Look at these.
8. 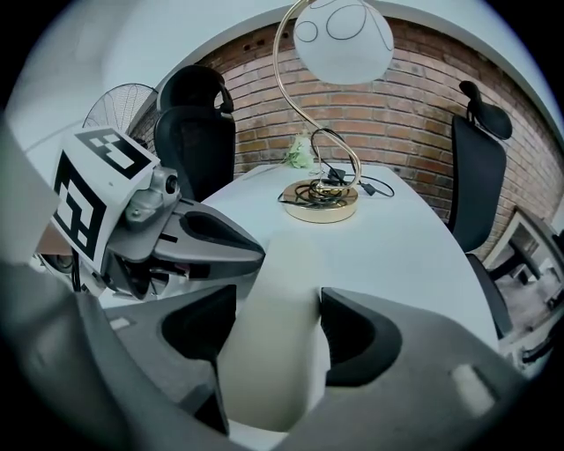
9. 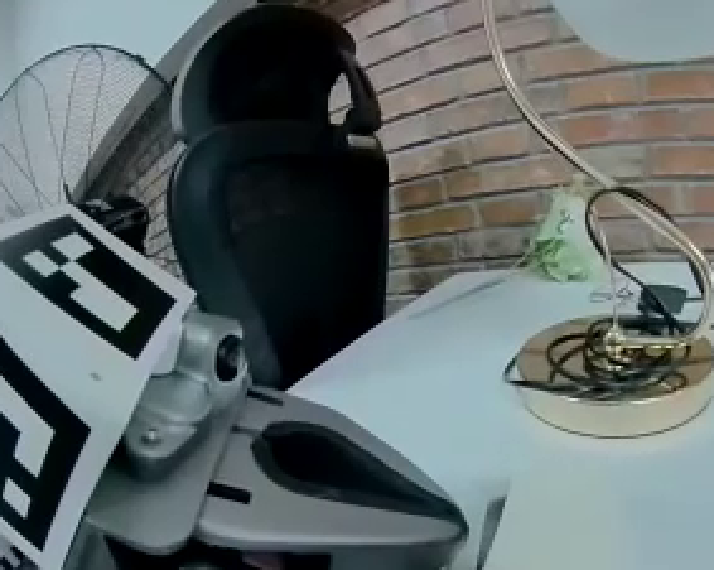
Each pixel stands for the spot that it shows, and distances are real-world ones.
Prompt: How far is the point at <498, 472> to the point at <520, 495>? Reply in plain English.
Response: Going straight from the point at <498, 472> to the point at <520, 495> covers 1.0 in.

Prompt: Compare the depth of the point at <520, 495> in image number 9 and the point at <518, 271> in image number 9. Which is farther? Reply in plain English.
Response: As for the point at <520, 495> in image number 9 and the point at <518, 271> in image number 9, the farther away is the point at <518, 271> in image number 9.

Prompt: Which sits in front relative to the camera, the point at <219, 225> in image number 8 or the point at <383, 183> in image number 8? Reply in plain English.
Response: Measured from the camera, the closer of the point at <219, 225> in image number 8 and the point at <383, 183> in image number 8 is the point at <219, 225> in image number 8.

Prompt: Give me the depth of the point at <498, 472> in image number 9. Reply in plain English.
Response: The point at <498, 472> in image number 9 appears at a camera distance of 7.4 in.

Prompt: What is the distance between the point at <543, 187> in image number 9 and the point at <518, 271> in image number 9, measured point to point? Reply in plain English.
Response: Straight-line distance, the point at <543, 187> in image number 9 to the point at <518, 271> in image number 9: 6.0 in.

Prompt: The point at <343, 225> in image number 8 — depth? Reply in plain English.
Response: The scene depth at the point at <343, 225> in image number 8 is 8.0 in.

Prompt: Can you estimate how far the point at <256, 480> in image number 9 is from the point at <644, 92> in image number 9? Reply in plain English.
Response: The vector from the point at <644, 92> in image number 9 to the point at <256, 480> in image number 9 has a length of 26.0 in.

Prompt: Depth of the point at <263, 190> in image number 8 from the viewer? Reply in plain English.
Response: The point at <263, 190> in image number 8 is at a depth of 14.0 in.

